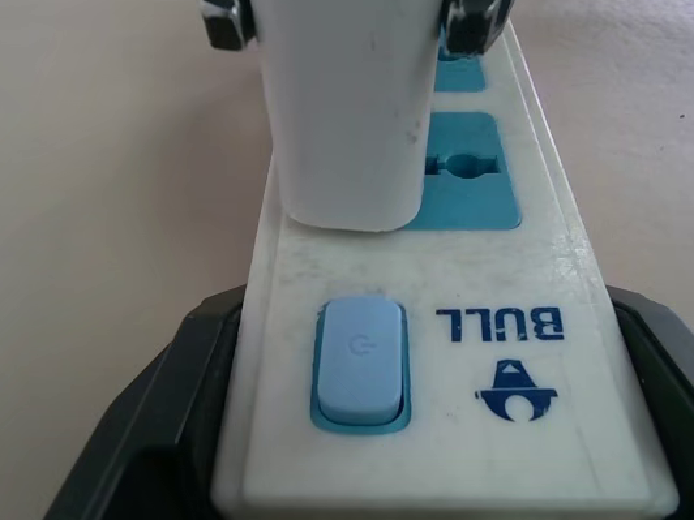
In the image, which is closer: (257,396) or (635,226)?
(257,396)

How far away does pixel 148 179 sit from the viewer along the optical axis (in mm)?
142

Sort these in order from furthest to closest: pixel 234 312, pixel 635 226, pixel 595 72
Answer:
1. pixel 595 72
2. pixel 635 226
3. pixel 234 312

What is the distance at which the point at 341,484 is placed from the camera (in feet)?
0.206

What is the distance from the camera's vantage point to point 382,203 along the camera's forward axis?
0.084 metres

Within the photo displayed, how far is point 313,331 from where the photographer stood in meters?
0.077

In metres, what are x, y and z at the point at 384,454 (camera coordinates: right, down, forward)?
(0.005, 0.025, 0.065)

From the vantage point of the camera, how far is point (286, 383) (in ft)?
0.235

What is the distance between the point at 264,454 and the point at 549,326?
0.145ft

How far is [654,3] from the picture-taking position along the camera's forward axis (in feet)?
0.690

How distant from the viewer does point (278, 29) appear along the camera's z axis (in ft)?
0.200

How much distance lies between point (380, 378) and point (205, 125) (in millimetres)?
115

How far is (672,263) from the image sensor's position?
0.124 meters

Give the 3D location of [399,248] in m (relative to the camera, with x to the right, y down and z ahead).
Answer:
(0.009, -0.002, 0.087)

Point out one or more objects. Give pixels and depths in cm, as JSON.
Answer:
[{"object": "blue switch", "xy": [360, 361], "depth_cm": 7.0}, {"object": "white charger", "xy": [342, 90], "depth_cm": 6.9}, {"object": "power strip", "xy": [519, 378], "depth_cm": 7.1}]

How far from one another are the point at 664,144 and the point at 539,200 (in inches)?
3.51

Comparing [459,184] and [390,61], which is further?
[459,184]

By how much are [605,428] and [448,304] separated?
0.027 metres
